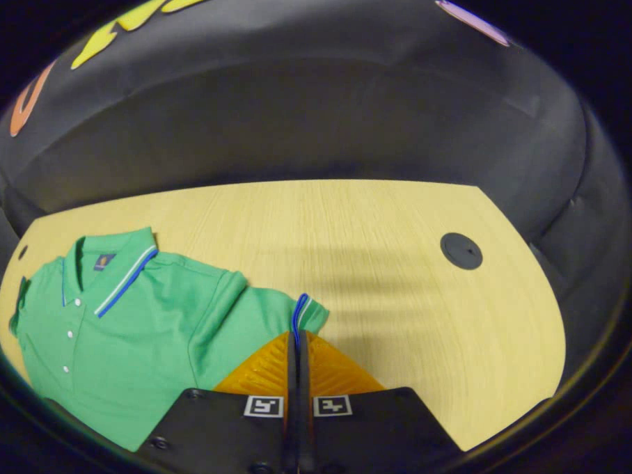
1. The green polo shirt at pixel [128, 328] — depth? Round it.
12 cm
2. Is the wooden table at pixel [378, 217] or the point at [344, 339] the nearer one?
the point at [344, 339]
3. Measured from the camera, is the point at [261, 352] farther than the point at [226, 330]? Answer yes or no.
no
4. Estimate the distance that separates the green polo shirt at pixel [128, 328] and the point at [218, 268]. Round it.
11 cm
